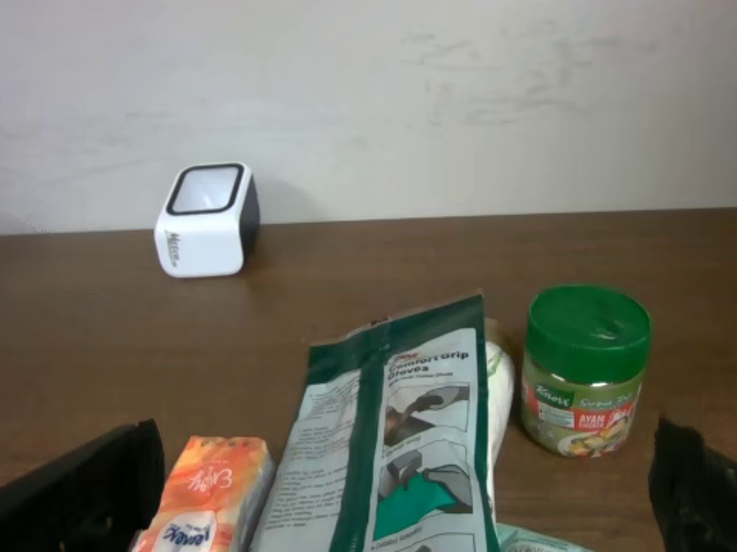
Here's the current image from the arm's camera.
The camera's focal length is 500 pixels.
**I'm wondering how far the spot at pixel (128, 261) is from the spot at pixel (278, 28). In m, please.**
0.316 m

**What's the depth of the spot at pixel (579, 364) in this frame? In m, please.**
0.255 m

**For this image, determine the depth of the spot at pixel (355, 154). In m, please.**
0.598 m

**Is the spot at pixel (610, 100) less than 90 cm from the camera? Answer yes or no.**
yes

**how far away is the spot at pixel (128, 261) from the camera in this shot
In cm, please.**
59.6 cm

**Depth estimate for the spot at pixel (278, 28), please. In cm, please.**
53.6 cm

